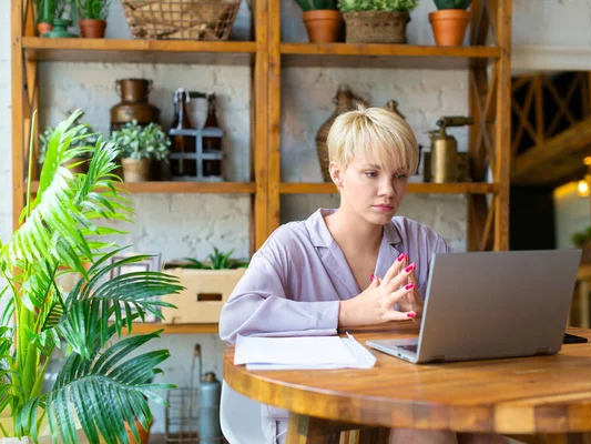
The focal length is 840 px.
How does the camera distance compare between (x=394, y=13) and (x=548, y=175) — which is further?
(x=548, y=175)

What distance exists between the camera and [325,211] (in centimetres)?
228

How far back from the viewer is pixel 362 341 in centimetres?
179

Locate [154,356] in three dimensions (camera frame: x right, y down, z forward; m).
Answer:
(-0.36, 0.34, 2.13)

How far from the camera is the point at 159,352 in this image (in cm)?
213

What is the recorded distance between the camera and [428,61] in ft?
12.1

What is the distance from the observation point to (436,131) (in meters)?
3.61

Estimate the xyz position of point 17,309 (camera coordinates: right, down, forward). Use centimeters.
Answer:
(-75, 23, 226)

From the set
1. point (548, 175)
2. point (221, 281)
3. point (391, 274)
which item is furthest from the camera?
point (548, 175)

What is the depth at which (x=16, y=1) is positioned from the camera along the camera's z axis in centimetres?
328

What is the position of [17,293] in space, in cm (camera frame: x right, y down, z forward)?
(-74, 19, 225)

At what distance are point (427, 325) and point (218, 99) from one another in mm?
2449

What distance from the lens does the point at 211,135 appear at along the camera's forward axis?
355 cm

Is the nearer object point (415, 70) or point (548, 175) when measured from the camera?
point (415, 70)

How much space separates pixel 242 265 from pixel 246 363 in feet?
6.53

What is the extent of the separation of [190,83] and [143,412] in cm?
203

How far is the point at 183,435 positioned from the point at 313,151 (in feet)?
4.52

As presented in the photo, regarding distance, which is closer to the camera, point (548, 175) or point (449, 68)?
point (449, 68)

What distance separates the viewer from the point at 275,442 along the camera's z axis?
1.85 meters

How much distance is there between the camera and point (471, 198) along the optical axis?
3.84 meters

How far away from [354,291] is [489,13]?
1.95m

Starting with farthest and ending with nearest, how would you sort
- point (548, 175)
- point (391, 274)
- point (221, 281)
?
1. point (548, 175)
2. point (221, 281)
3. point (391, 274)

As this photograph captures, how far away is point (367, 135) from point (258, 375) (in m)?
0.81
